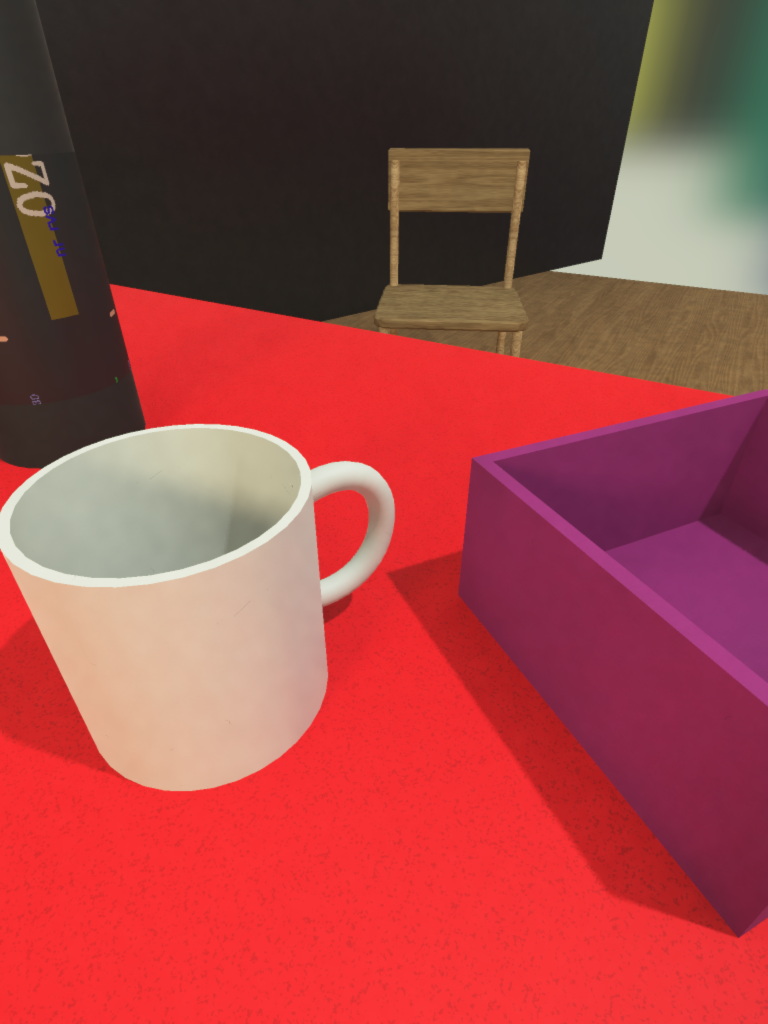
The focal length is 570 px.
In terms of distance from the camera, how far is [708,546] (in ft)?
0.873

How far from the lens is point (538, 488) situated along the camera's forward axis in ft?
0.725

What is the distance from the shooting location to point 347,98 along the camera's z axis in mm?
2707

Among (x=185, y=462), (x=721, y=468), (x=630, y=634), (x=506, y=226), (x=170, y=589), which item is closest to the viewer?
(x=170, y=589)

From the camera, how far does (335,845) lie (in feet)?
0.521

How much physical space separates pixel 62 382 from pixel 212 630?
0.239m

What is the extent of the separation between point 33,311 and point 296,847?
28.0 centimetres

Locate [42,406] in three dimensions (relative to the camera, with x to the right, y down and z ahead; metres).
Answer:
(-0.188, -0.058, 0.312)

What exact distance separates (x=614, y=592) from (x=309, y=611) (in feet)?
0.283

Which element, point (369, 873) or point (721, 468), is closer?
point (369, 873)

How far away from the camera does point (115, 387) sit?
0.336 meters

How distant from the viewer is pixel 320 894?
0.488 ft

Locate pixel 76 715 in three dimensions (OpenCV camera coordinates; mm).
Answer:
(-105, 70, 194)

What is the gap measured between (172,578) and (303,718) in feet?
0.263

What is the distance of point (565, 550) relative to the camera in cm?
16.8

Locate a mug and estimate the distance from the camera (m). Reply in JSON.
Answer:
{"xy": [200, 632], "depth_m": 0.138}

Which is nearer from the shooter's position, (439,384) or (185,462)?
(185,462)

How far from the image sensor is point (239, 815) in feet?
0.543
